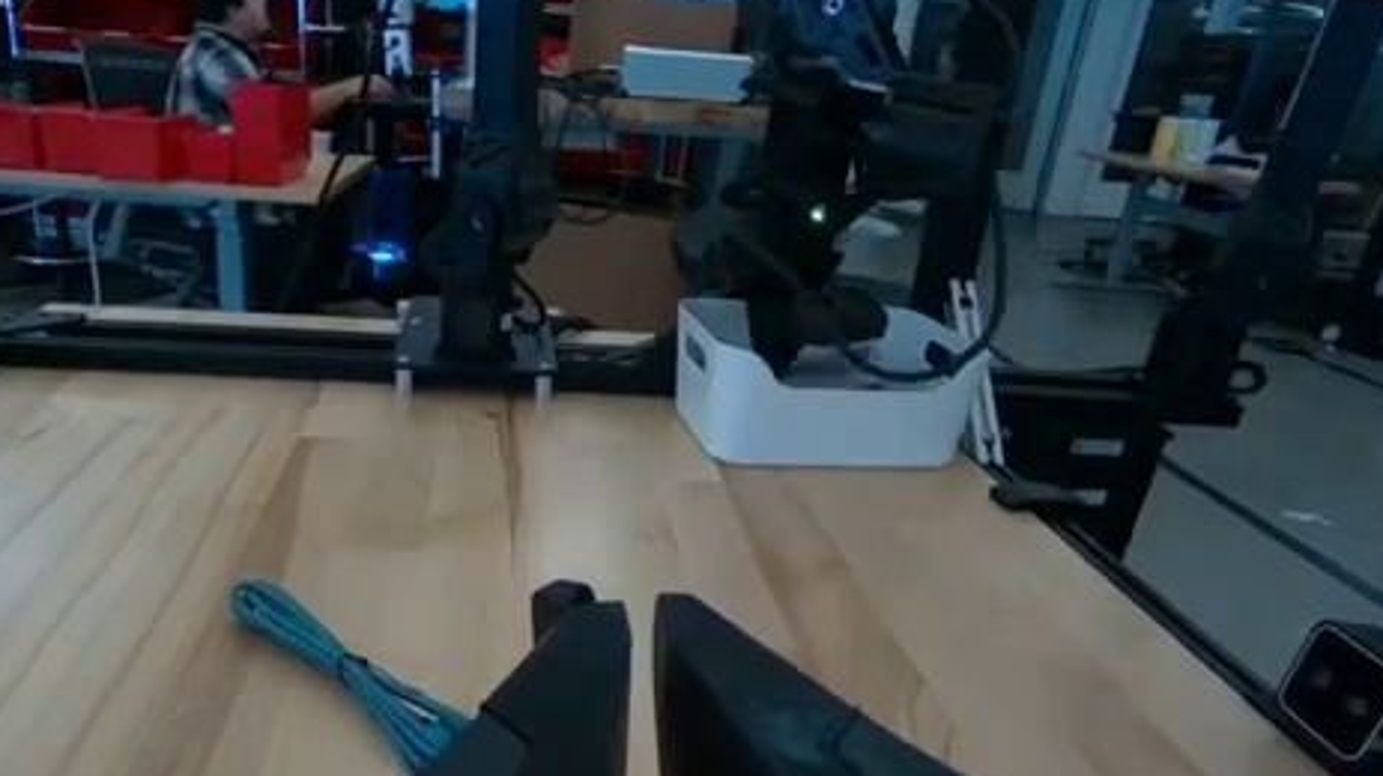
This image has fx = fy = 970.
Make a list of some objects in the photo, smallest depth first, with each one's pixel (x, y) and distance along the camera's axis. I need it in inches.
blue cable bundle: [416, 723]; 14.4 in
red plastic bin: [129, 144]; 79.8 in
red plastic bin: [64, 129]; 79.9 in
red plastic bin: [273, 120]; 80.8 in
red plastic bin: [207, 153]; 81.7 in
office chair: [120, 73]; 119.4 in

